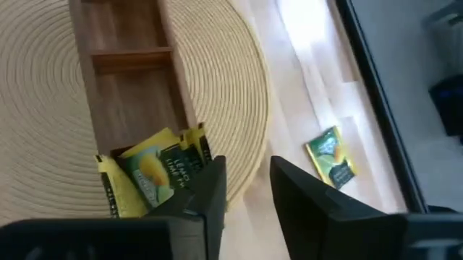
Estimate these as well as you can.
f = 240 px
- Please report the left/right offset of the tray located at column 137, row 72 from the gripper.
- 10cm to the left
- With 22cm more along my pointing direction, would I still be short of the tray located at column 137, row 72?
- no
